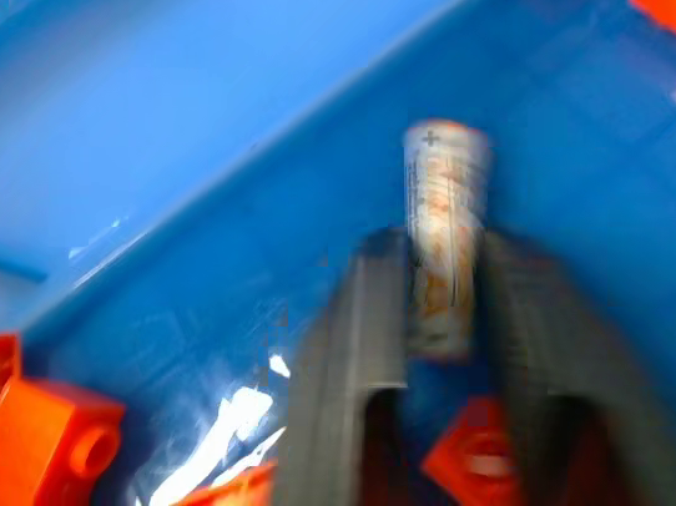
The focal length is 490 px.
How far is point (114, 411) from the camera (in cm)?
10.5
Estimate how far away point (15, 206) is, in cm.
9.9
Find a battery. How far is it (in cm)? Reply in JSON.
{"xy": [444, 214], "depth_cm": 9.4}
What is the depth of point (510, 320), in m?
0.071
